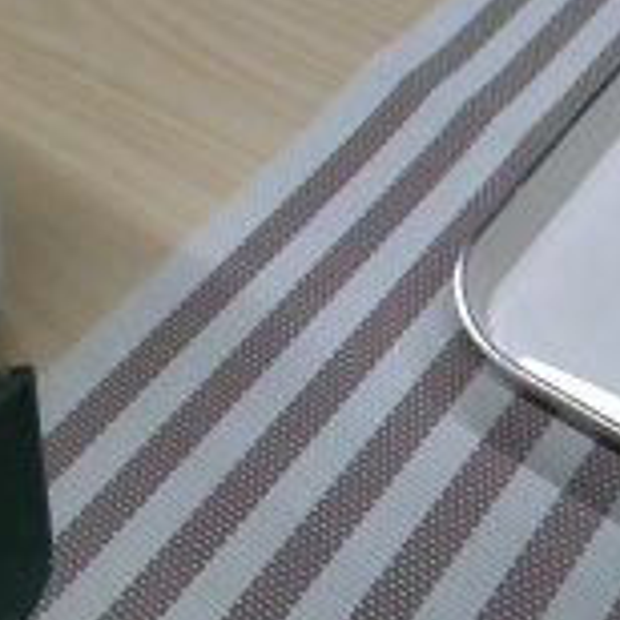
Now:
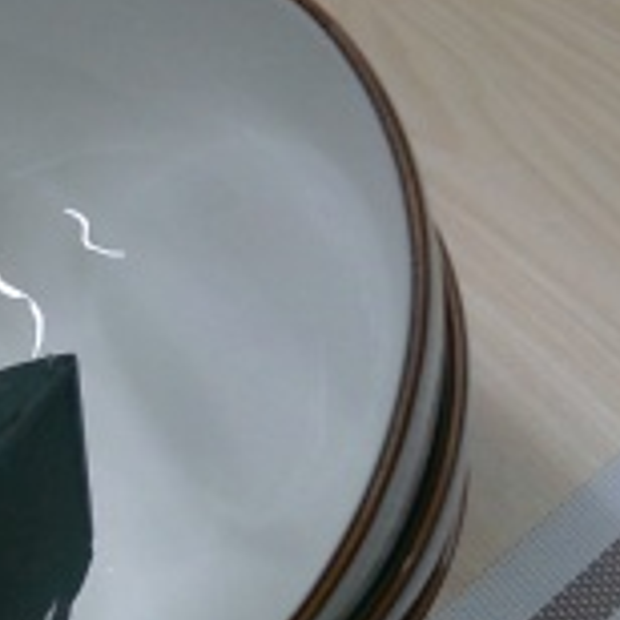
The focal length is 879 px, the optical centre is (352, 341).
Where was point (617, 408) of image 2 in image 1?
[205, 187]
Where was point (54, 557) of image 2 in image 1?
on the gripper
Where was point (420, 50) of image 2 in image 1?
out of view
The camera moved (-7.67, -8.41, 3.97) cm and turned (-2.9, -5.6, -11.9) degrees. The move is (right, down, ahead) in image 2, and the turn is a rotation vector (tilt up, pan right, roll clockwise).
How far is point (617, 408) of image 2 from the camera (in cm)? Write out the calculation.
Match in image 1: (205, 187)
Lens distortion: small
Corrected for the turn = (205, 187) rotated by (2.9, 5.6, 11.9) degrees = (330, 124)
Shift in x = 330 − 617 = -287 px
Pixels from centre = 330 − 352 = -22 px
Depth = (focal length × move right − pixels from centre × move ahead) ÷ shift = (879 × (-7.67) − (-22) × 3.97) ÷ (-287) = (-6741.93 − (-87.34)) ÷ (-287) = -6654.59 ÷ (-287) = 23.2 cm
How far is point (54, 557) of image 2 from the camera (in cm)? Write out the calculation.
Match in image 1: it moves with the camera, so can't triangulate
Estimated depth ≈ 8.5 cm
